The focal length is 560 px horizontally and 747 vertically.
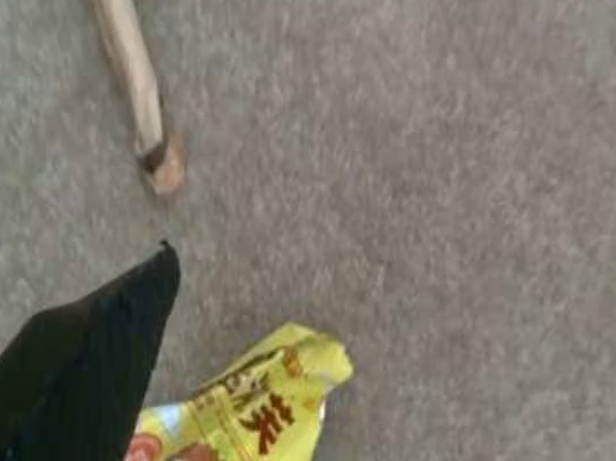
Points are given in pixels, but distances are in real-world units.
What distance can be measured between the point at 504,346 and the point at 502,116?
0.082 metres

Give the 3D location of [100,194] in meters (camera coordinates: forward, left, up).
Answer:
(0.238, 0.084, 0.011)

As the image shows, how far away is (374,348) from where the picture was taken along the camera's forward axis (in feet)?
0.754

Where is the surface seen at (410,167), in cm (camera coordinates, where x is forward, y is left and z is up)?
(24.8, -4.7, 2.1)

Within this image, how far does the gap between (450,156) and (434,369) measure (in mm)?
73

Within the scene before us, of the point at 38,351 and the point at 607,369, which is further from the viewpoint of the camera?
the point at 607,369

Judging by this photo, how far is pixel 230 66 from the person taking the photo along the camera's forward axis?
254 millimetres

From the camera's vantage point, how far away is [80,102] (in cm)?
24.6

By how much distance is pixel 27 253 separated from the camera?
0.759 feet

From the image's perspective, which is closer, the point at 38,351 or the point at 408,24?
the point at 38,351

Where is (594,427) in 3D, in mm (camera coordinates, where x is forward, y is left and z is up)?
(225, -124, -64)

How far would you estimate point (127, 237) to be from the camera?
235 millimetres

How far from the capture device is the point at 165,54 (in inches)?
9.95

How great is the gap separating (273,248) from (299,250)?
0.44 inches

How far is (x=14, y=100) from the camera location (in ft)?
0.801

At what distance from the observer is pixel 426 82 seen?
257 mm

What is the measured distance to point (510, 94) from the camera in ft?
0.845

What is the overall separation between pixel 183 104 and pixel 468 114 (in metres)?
0.128

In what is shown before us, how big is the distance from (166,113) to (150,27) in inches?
1.26

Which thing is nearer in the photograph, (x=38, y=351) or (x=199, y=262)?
(x=38, y=351)

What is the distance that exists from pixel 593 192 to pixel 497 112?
53 mm
